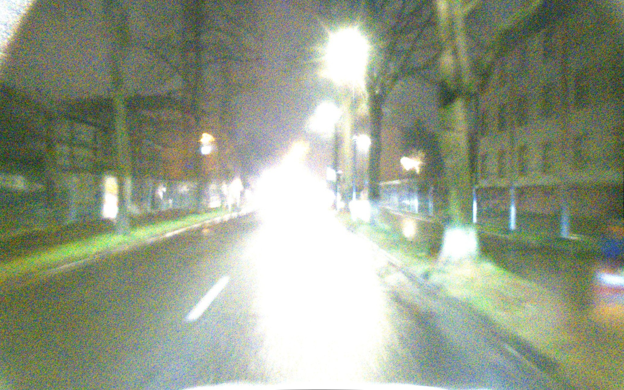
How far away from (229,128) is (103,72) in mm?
21431

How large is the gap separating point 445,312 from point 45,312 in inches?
206

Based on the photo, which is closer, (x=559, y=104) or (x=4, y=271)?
(x=4, y=271)

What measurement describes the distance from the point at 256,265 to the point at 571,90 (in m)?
25.3

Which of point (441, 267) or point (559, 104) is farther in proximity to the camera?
point (559, 104)

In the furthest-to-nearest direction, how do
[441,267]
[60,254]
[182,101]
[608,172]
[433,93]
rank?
1. [182,101]
2. [608,172]
3. [60,254]
4. [433,93]
5. [441,267]

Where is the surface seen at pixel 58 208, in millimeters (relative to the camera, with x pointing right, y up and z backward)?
(-11847, -725, -23980)

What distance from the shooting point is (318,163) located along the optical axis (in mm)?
51042

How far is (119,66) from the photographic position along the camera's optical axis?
1593 cm

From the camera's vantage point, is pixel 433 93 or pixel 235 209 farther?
pixel 235 209

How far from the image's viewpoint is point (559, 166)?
1217 inches

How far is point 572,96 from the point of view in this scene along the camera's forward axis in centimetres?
2955

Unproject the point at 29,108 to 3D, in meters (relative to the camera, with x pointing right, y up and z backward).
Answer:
(-19.45, 5.35, -35.44)

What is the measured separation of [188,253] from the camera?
13.1m

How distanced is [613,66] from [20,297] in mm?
26908

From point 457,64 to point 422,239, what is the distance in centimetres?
793

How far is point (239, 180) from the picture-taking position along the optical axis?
44289 millimetres

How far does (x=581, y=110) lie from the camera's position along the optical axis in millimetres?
28471

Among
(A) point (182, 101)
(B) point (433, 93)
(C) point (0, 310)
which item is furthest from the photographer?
(A) point (182, 101)

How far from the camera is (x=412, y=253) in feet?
39.4

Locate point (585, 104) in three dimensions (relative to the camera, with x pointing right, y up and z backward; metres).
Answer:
(14.42, 4.46, -28.21)

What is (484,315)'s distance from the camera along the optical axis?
6538 millimetres

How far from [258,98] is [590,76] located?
17.9 meters
